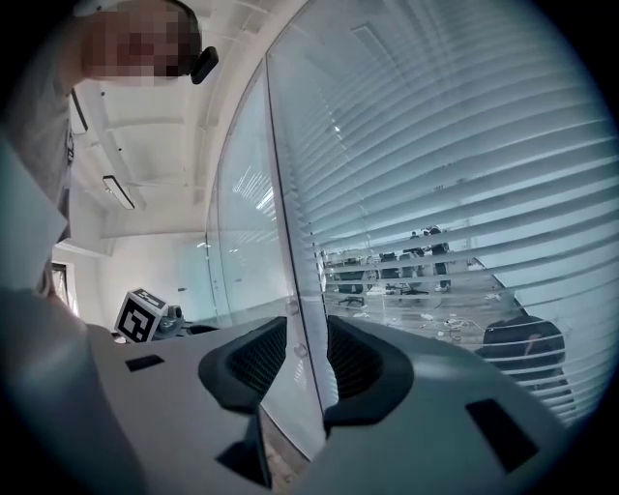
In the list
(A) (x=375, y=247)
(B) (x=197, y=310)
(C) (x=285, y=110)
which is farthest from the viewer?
(B) (x=197, y=310)

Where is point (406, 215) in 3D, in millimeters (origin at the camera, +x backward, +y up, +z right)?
(-163, 38, 126)

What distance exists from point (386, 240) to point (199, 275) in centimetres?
441.3

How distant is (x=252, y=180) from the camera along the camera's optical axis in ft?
1.615

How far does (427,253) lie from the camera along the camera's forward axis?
5.81 inches

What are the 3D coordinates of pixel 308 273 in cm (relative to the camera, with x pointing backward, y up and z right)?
(-30.9, -6.2, 0.0)

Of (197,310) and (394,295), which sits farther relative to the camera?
(197,310)

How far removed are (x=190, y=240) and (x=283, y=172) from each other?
4399 millimetres

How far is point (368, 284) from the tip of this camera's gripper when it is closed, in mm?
149

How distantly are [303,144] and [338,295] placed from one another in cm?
33.7

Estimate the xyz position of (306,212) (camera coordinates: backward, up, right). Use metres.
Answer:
(-0.314, 0.071, -0.004)

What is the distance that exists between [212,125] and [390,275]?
288.8 cm

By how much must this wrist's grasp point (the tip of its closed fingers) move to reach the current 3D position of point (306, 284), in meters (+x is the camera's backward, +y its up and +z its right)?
(-0.197, -0.033, 0.003)

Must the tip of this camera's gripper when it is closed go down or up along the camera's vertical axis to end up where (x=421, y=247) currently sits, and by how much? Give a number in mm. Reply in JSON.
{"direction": "up", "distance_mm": 50}

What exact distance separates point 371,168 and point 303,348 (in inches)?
14.88

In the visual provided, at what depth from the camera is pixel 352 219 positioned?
0.753ft

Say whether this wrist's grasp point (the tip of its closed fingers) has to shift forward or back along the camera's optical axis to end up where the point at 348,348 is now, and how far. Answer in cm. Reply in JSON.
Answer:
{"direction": "back", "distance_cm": 3.8}

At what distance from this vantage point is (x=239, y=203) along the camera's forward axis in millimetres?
650

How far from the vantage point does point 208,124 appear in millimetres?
1587

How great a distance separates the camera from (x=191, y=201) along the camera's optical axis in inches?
138.84

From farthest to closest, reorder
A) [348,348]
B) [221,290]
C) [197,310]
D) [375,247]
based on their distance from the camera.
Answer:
[197,310] → [221,290] → [375,247] → [348,348]

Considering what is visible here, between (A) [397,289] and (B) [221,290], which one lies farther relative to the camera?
(B) [221,290]

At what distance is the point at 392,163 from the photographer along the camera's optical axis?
0.545ft

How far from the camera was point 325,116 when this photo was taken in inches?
9.44

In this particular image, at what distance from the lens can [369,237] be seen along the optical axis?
20.9cm

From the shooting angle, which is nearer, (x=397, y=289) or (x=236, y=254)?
(x=397, y=289)

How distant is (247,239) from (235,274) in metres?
0.346
